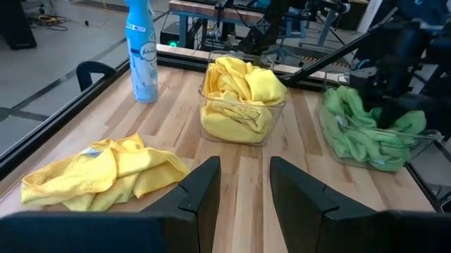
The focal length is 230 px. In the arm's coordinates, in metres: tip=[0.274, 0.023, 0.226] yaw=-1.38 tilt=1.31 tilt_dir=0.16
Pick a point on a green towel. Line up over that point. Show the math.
Green towel: pixel (378, 147)
Spot straight below the gripper: below the picture
Offset right in the picture ~ 0.307 m
Offset up in the picture ~ 0.267 m
Picture right, in the arm's axes = (cos(yaw), sin(yaw)) = (cos(-1.38), sin(-1.38)) = (0.190, -0.982)
Picture up, in the arm's axes = (-sin(yaw), cos(yaw)) = (0.982, 0.190)
Move = offset right * picture right + offset up * picture up = 0.307 * (0.190, -0.982) + 0.267 * (0.982, 0.190) = (0.321, -0.251) m
Goal = tip + move = (0.274, 0.023) + (0.321, -0.251) = (0.595, -0.228) m
Distance to move = sqrt(0.321**2 + (-0.251)**2) = 0.407 m
Lined up already (within 0.02 m)? 0.407 >= 0.02, so no
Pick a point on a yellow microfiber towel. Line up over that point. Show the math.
Yellow microfiber towel: pixel (120, 169)
Spot straight below the gripper: below the picture
Offset right in the picture ~ -0.160 m
Offset up in the picture ~ 0.177 m
Picture right, in the arm's axes = (cos(yaw), sin(yaw)) = (cos(-1.38), sin(-1.38)) = (0.190, -0.982)
Picture up, in the arm's axes = (-sin(yaw), cos(yaw)) = (0.982, 0.190)
Move = offset right * picture right + offset up * picture up = -0.160 * (0.190, -0.982) + 0.177 * (0.982, 0.190) = (0.143, 0.191) m
Goal = tip + move = (0.274, 0.023) + (0.143, 0.191) = (0.417, 0.214) m
Distance to move = sqrt(0.143**2 + 0.191**2) = 0.239 m
Lined up already (within 0.02 m)? 0.239 >= 0.02, so no
